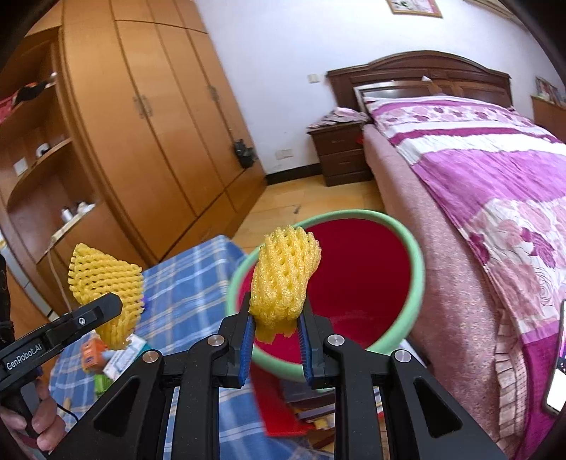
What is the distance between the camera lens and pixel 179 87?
1095 mm

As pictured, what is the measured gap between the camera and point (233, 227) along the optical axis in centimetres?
163.1

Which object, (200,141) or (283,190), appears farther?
(283,190)

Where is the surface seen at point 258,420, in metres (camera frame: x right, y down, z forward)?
(-0.020, 0.176, 0.162)

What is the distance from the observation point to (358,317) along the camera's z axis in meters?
0.413

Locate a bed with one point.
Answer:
(495, 184)

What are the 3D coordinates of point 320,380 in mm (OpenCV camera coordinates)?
(15, 48, 63)

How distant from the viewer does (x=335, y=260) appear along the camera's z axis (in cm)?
36.7

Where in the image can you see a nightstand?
(340, 156)

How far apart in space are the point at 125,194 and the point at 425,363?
1214 mm

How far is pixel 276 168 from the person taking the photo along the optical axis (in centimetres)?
221.2

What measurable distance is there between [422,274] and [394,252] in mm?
74

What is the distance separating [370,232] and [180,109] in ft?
4.680

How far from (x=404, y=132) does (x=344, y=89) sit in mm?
934

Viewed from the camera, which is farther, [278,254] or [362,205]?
[362,205]

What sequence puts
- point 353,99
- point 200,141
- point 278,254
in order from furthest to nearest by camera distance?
point 353,99
point 200,141
point 278,254

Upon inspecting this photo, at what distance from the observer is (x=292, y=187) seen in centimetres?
209.0

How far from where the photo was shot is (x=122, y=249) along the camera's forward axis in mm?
844

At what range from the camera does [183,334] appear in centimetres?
27.9
